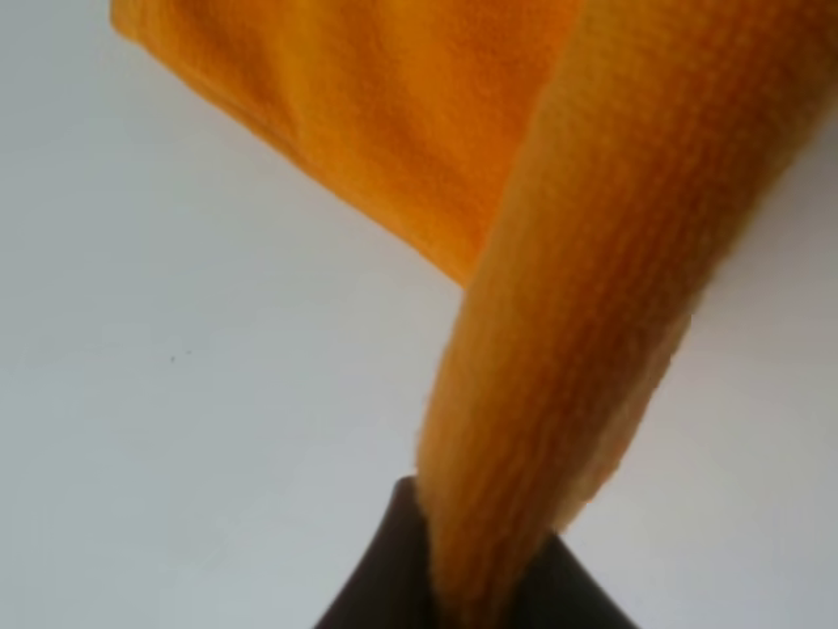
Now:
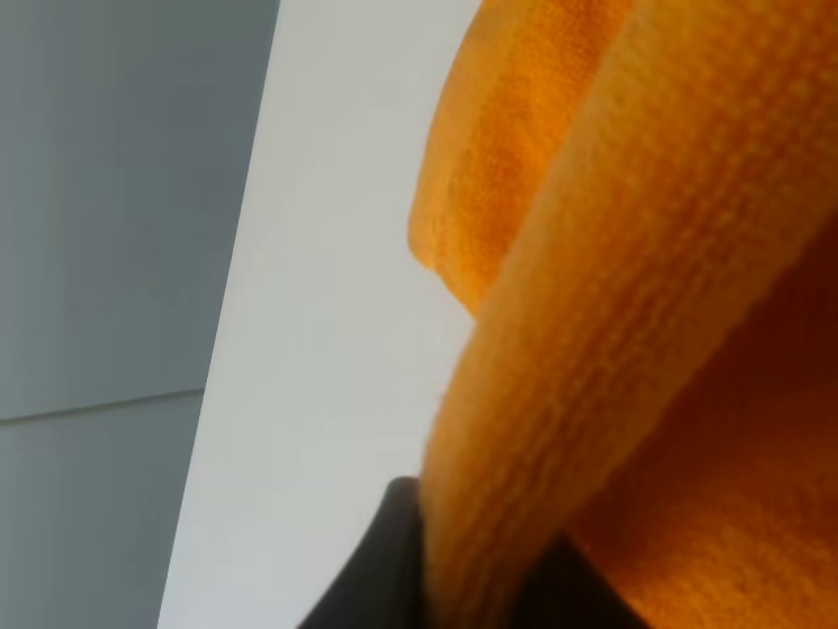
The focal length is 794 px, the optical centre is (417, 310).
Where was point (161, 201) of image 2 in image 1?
out of view
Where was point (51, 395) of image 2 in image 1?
out of view
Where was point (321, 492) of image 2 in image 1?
[40, 215]
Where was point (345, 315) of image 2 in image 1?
[58, 51]
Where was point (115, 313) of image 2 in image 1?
out of view
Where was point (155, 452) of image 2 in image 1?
out of view
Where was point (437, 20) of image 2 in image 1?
out of view
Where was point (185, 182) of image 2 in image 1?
out of view
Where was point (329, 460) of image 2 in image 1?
[47, 185]
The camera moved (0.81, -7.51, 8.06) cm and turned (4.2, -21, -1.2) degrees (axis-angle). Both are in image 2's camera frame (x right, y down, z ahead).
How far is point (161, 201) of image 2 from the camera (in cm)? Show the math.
In image 1: out of view, so can't triangulate
Depth ≈ 42.8 cm
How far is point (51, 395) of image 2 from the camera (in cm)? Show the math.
In image 1: out of view, so can't triangulate
Depth ≈ 44.2 cm
